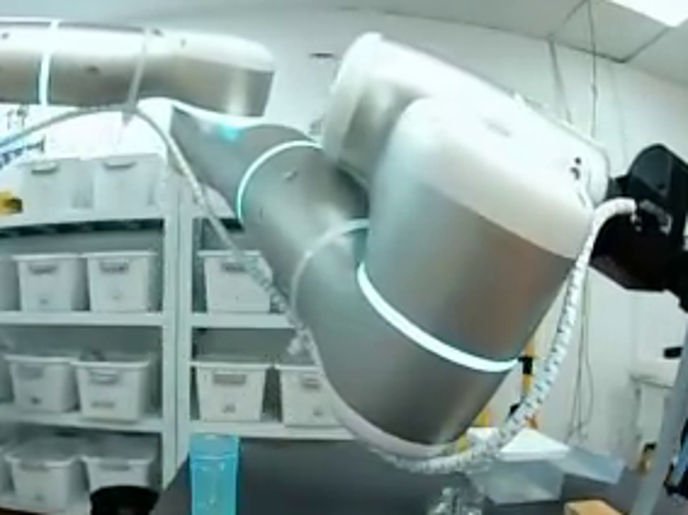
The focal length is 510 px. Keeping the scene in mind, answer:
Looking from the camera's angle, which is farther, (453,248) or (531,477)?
(531,477)

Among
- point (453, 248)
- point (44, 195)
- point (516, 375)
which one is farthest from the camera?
point (516, 375)

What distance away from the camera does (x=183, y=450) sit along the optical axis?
1.80 metres

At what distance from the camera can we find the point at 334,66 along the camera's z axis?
2.60 metres

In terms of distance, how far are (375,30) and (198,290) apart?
5.732 feet

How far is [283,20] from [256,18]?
14.4cm

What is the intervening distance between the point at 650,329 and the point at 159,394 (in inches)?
106.91

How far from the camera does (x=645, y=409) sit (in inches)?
95.93

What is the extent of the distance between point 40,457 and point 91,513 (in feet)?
1.36

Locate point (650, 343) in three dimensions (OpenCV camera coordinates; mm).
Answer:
(1864, 390, 2652)

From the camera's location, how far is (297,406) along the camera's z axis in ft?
6.05

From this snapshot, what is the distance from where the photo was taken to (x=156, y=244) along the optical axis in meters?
2.21

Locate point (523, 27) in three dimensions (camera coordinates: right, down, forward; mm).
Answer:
(1126, -1381, 2719)

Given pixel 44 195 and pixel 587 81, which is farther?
pixel 587 81

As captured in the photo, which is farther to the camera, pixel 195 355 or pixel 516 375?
pixel 516 375

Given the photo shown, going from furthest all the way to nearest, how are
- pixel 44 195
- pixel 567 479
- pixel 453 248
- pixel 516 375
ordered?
pixel 516 375
pixel 44 195
pixel 567 479
pixel 453 248

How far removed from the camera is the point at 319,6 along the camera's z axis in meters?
2.63

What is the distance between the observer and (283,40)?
2.59 m

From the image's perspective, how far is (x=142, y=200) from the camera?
1.94 meters

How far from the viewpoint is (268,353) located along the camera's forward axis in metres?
2.23

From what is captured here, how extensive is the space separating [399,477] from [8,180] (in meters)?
2.04

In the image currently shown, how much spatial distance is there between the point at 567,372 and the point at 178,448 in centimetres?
200.6

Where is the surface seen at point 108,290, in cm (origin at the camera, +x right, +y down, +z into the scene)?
(-90.6, 10.9, 183.9)
